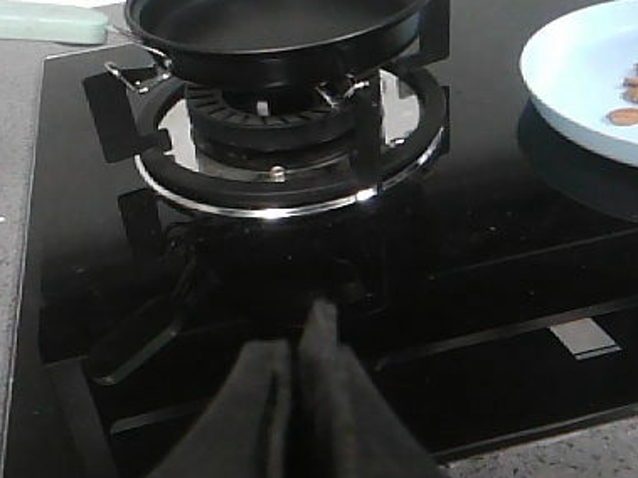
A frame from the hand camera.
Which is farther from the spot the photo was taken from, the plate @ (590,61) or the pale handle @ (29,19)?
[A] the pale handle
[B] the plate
[B]
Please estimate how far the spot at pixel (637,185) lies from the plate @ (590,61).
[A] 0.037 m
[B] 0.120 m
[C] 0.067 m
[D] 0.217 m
[B]
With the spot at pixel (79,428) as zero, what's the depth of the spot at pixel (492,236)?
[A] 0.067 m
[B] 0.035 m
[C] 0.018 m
[A]
